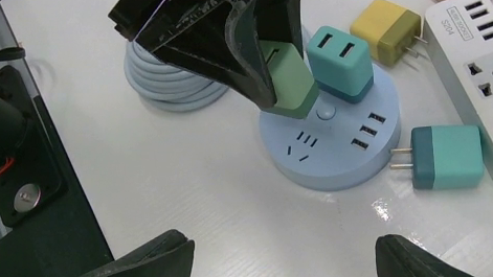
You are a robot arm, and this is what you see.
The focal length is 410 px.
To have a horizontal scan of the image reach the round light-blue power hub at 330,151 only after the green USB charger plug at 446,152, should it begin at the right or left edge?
Right
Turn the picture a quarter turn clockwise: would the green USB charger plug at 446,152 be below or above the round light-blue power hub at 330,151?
Below
